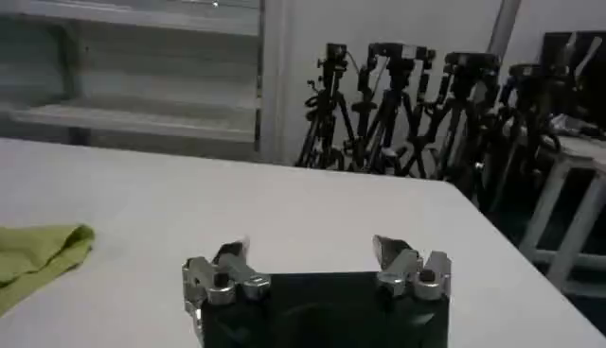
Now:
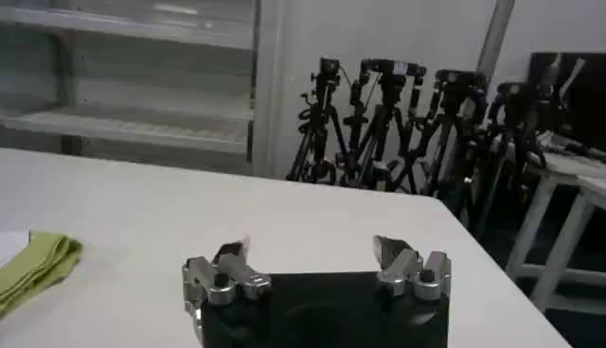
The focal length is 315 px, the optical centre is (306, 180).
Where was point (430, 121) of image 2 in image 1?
[439, 106]
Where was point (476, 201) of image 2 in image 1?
[487, 187]
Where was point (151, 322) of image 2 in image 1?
[165, 309]
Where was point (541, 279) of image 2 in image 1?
[554, 264]
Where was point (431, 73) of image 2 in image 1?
[440, 56]
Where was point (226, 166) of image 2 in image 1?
[234, 156]
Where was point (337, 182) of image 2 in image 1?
[345, 170]
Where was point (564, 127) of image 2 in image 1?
[579, 109]
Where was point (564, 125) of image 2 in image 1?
[579, 107]
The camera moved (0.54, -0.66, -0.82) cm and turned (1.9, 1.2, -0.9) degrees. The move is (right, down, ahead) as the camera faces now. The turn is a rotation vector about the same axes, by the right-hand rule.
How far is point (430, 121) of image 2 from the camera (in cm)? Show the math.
Same point in image 1: (439, 106)
Lens distortion: small
Corrected for the turn = (439, 106) rotated by (-1.9, -1.2, 0.9) degrees = (431, 120)
Disparity in x = 431 - 430 = 1 px, too small to triangulate
Depth ~ 139.4 cm
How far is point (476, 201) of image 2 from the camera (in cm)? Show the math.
Same point in image 1: (487, 187)
Lens distortion: small
Corrected for the turn = (487, 187) rotated by (-1.9, -1.2, 0.9) degrees = (478, 200)
Disparity in x = 478 - 476 = 2 px, too small to triangulate
Depth ~ 130.2 cm
